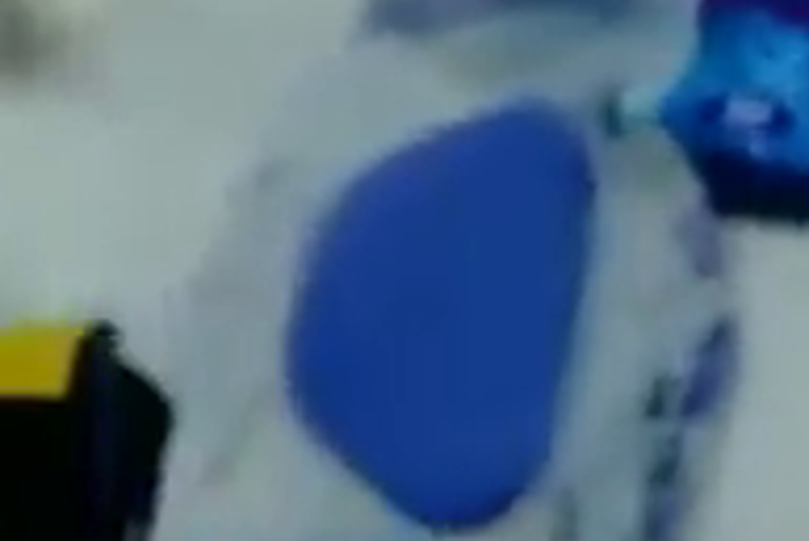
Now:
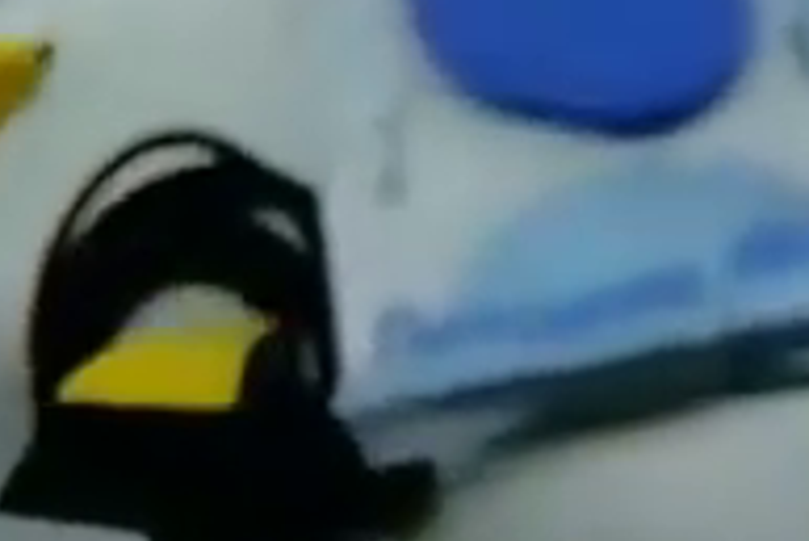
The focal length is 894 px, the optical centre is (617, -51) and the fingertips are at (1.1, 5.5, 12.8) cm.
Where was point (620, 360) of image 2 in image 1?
out of view
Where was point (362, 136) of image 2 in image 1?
[218, 407]
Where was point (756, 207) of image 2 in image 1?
out of view
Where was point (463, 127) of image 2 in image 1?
[291, 447]
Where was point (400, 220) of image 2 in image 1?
[216, 498]
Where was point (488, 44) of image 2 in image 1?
[335, 385]
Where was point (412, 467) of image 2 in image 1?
out of view
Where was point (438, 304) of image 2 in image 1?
out of view
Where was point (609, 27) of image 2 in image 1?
[423, 425]
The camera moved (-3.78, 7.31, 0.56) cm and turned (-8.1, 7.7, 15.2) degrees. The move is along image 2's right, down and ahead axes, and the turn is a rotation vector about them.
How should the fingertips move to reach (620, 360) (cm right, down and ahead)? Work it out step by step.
Match in image 1: out of view, so can't triangulate
Depth by eye ≈ 12.2 cm
Right of the camera ≈ 0.1 cm
Down from the camera ≈ 6.1 cm
Offset = (right, down, depth) − fingertips = (0.1, 6.1, 12.2) − (1.1, 5.5, 12.8) = (-1.0, 0.6, -0.6) cm
Would the fingertips close on that exact spot? yes
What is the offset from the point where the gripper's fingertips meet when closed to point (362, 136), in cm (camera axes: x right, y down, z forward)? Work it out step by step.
Match in image 1: (218, 407)
Lens distortion: too large to triangulate
Depth by eye ≈ 17.6 cm
Right of the camera ≈ -5.2 cm
Down from the camera ≈ 3.9 cm
Offset = (right, down, depth) − fingertips = (-5.2, 3.9, 17.6) − (1.1, 5.5, 12.8) = (-6.3, -1.6, 4.8) cm
Would the fingertips close on that exact spot? no
